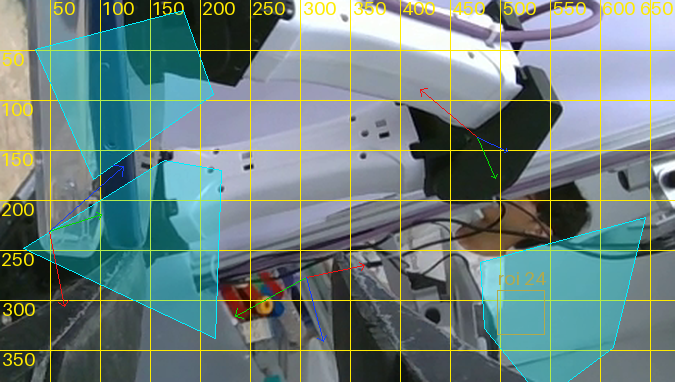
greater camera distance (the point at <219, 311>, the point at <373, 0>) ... The point at <219, 311>
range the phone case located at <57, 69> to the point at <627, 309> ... 138.2 inches
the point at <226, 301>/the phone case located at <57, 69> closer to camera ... The phone case located at <57, 69>
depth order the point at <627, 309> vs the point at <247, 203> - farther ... The point at <627, 309>
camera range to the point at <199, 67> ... 12.2 inches
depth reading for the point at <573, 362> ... 130.5 inches
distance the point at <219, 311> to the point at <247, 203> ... 19.6 inches
